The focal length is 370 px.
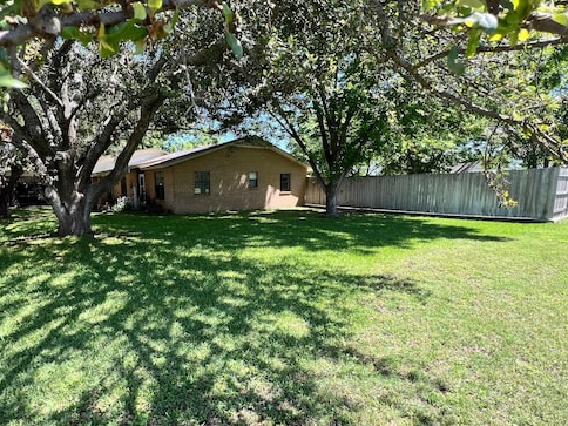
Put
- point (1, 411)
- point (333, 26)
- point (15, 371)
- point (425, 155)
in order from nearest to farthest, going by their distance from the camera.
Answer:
point (1, 411) → point (15, 371) → point (333, 26) → point (425, 155)

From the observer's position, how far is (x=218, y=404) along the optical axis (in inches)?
106

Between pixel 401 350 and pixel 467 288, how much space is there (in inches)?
105

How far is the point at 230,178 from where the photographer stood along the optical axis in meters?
18.8

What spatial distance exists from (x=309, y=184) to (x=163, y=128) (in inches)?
558

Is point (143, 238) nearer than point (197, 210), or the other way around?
point (143, 238)

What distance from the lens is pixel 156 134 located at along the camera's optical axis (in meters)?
12.0

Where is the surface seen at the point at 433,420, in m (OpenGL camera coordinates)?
(1.06, -1.49, -2.67)

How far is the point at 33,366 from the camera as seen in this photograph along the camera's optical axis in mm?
2980

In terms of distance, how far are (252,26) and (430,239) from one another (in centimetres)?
785

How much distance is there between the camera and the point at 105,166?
75.1 ft

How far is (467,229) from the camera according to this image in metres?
12.1

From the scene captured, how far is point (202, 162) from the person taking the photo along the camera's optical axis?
17.8 m

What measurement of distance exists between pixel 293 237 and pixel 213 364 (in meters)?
7.06

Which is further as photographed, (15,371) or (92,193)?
(92,193)

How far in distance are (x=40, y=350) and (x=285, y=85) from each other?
154 inches

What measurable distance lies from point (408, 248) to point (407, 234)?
2252 mm

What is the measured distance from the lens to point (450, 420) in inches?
105

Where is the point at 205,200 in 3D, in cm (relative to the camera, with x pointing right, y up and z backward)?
(-392, 62, -1806)

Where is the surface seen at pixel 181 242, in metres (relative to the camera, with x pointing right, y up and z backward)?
(-2.61, -0.75, -9.06)

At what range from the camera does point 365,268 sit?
6.85 metres

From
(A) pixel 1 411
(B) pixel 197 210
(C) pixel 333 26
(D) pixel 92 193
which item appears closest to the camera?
(A) pixel 1 411
